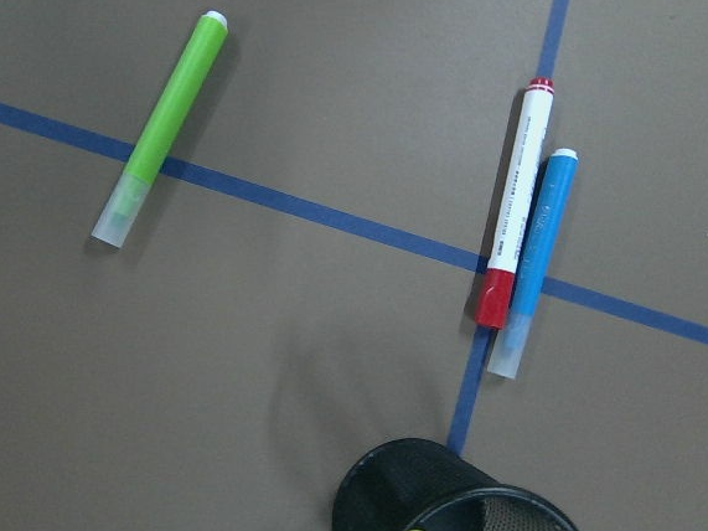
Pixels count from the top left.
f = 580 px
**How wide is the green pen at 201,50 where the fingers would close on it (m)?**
Best guess: 0.016 m.

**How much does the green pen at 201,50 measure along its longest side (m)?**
Looks like 0.130 m.

